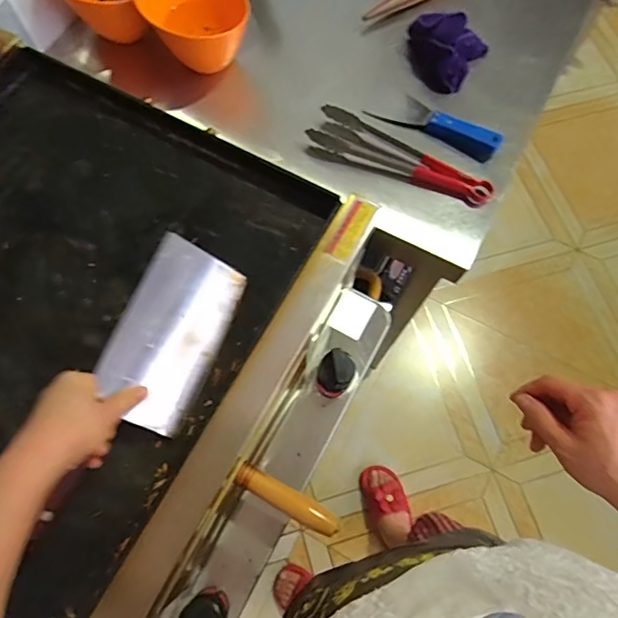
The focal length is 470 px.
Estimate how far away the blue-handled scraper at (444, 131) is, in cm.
73.7
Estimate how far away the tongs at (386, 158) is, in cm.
73.2
